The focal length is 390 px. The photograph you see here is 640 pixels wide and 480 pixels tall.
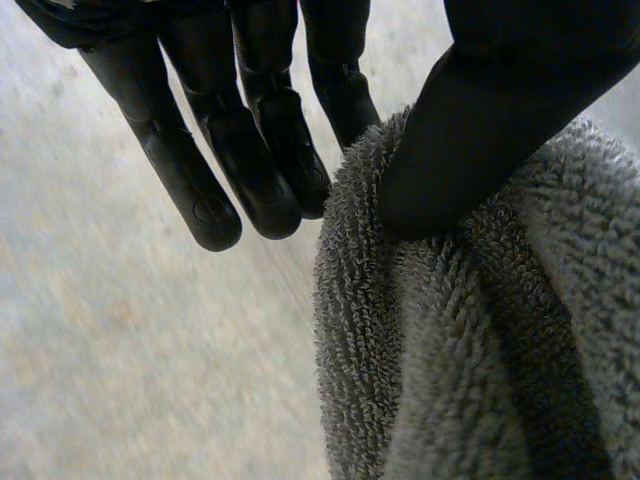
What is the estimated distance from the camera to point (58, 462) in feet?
1.737

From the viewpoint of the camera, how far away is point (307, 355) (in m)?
0.643

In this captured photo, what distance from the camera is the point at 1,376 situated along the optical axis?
51.4cm

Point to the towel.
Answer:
(480,331)

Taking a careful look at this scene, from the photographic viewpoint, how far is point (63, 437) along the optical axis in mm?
534
